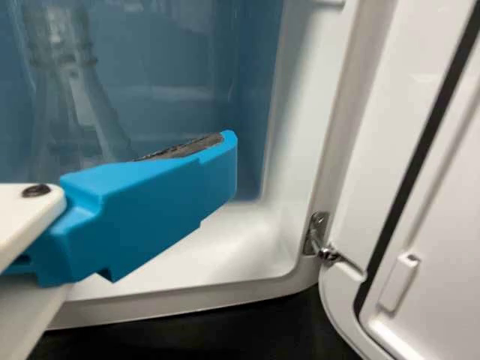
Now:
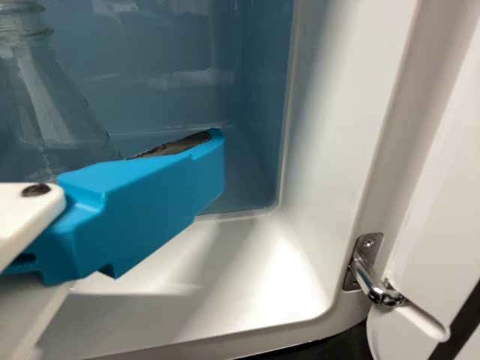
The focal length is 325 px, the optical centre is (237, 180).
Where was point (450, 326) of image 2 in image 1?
[366, 269]
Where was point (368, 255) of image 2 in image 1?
[319, 228]
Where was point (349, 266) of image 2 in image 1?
[306, 236]
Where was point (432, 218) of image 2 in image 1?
[354, 198]
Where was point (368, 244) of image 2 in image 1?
[320, 221]
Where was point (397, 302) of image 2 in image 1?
[336, 258]
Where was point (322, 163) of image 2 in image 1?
[292, 163]
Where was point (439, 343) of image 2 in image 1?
[361, 283]
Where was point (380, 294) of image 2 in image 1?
[325, 252]
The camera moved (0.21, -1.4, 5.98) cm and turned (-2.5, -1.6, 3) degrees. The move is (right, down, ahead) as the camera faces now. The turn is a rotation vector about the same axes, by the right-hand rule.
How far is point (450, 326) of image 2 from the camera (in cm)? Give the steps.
In image 1: (366, 269)
Lens distortion: small
Corrected for the turn = (366, 269) rotated by (2.5, 1.6, -3) degrees = (379, 248)
Disparity in y = 248 − 326 = -78 px
Pixels from centre = 248 − 180 = 68 px
Depth = (focal length × move down − pixels from centre × move ahead) / disparity = (325 × (-1.4) − 68 × 5.98) / (-78) = (-455 − 406.64) / (-78) = -861.64 / (-78) = 11.0 cm
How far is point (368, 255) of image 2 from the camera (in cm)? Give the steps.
In image 1: (319, 228)
Lens distortion: small
Corrected for the turn = (319, 228) rotated by (2.5, 1.6, -3) degrees = (330, 209)
Disparity in y = 209 − 255 = -46 px
Pixels from centre = 209 − 180 = 29 px
Depth = (focal length × move down − pixels from centre × move ahead) / disparity = (325 × (-1.4) − 29 × 5.98) / (-46) = (-455 − 173.42) / (-46) = -628.42 / (-46) = 13.7 cm
